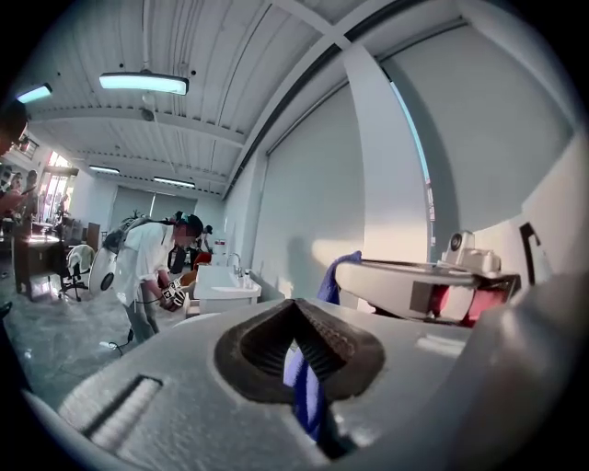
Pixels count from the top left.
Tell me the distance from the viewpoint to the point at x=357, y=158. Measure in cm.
67.6 cm
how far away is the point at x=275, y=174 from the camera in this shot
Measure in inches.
63.0 in
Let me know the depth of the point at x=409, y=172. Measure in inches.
12.0 in
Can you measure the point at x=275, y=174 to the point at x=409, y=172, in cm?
151.4 cm
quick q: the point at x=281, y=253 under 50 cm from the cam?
no
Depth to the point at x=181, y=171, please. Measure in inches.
112.7 in
